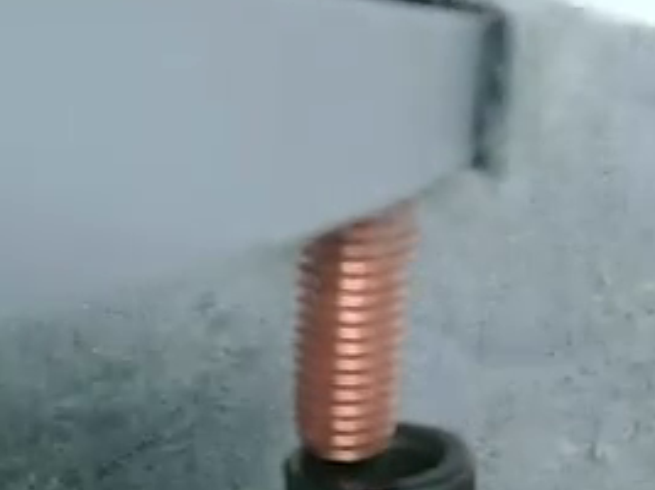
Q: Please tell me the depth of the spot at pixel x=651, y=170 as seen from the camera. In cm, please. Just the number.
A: 39.0
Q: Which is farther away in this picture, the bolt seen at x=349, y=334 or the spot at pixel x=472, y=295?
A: spot at pixel x=472, y=295
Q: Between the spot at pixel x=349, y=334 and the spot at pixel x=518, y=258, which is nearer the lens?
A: spot at pixel x=349, y=334
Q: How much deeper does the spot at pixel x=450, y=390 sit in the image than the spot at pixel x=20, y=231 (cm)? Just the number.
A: 23.4
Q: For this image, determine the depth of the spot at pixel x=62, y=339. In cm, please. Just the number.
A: 32.4
